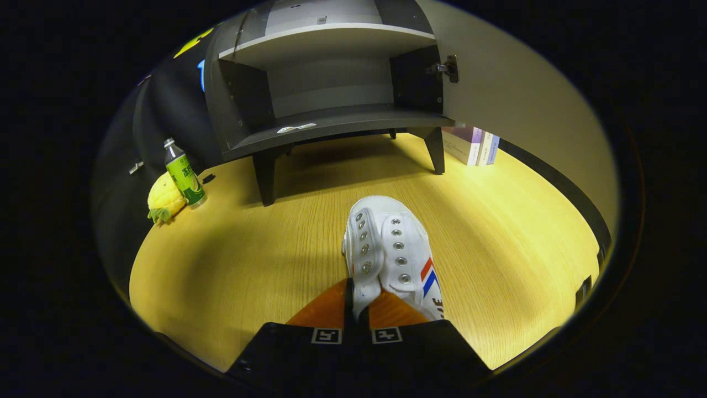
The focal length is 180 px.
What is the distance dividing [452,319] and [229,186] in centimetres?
48.4

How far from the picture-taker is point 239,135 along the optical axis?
0.674 ft

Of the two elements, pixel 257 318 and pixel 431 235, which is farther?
pixel 431 235

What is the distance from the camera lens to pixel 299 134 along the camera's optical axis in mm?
188

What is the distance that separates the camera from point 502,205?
238 mm

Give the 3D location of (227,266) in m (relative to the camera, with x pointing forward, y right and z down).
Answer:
(0.178, -0.170, 0.089)

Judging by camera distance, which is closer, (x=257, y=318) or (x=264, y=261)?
(x=257, y=318)

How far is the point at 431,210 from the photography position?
242 millimetres

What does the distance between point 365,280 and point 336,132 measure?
7.16 inches

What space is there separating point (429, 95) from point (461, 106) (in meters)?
0.091

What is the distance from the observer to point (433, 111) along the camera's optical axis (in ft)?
0.847

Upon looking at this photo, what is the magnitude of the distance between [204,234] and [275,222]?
0.149 m

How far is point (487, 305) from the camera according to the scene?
0.399ft

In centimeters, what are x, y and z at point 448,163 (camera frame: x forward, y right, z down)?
(35.7, 20.0, -10.8)

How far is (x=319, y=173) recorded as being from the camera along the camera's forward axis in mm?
347

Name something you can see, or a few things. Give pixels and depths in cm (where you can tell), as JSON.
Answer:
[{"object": "hinge", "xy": [444, 68]}, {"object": "yellow pineapple plush toy", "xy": [164, 198]}, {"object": "white canvas shoe", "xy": [389, 254]}, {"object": "yellow wooden table", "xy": [248, 260], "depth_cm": 18.8}, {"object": "green bottle", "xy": [185, 176]}, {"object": "dark shoe cabinet", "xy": [331, 122], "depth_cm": 20.7}]

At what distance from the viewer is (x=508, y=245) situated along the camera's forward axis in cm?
17.6

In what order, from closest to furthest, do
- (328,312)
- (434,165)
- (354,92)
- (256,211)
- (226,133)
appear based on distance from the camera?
(328,312), (226,133), (256,211), (434,165), (354,92)
